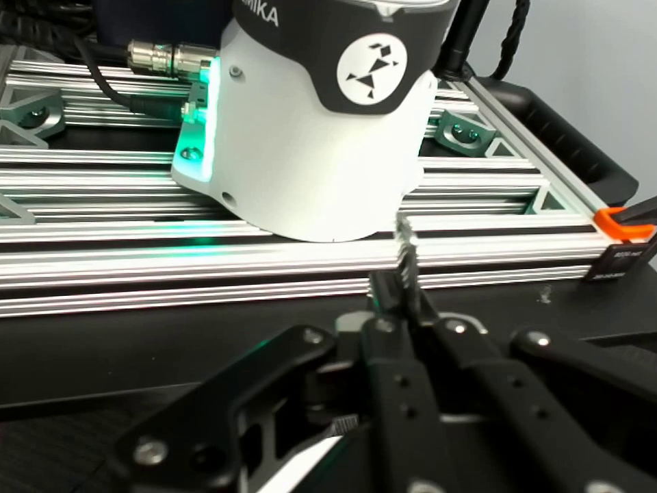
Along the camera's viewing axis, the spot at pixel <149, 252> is 27.9 centimetres out.
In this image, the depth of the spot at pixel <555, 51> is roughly 117.8 centimetres.
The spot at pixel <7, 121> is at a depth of 34.3 centimetres.
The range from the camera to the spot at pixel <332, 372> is 11.9 centimetres.
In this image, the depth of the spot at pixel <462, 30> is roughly 56.7 centimetres.
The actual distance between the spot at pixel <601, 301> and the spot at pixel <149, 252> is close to 33.4 centimetres.
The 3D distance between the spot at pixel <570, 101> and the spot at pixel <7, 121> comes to 120.0 centimetres.
